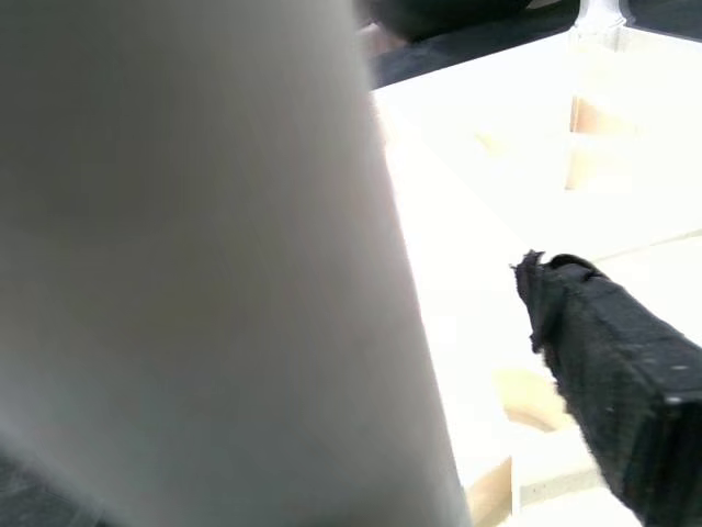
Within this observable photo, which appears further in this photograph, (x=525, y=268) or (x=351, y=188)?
(x=525, y=268)

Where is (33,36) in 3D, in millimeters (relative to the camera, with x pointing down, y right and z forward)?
(-25, -35, 50)

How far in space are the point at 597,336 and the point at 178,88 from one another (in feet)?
0.232

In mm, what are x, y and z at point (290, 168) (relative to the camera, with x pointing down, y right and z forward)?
(-12, -8, 60)

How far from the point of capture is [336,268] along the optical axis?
2.66 inches

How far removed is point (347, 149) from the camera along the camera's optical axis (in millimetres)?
66

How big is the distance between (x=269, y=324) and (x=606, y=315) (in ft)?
0.176

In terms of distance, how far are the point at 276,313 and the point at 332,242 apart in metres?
0.013

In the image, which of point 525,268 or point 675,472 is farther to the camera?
point 525,268

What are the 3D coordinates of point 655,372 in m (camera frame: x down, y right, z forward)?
(0.015, 0.041, 0.060)

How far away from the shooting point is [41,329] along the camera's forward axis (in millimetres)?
57

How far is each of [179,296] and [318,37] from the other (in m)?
0.039

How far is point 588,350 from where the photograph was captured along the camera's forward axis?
0.073 metres

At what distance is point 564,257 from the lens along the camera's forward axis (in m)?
0.101

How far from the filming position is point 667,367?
0.198 ft

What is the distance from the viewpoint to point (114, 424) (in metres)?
0.065

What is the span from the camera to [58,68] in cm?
5.0

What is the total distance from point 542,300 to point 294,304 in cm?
4.9

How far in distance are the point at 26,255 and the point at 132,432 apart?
0.097ft

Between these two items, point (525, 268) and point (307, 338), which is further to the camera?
point (525, 268)

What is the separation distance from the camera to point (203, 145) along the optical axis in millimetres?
54
